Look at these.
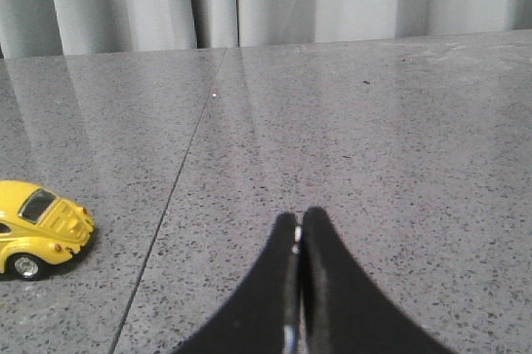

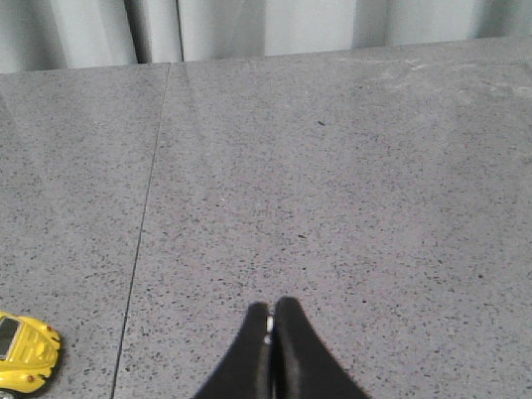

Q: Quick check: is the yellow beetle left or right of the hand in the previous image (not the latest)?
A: Left
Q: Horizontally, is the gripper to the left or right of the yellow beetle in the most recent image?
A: Right
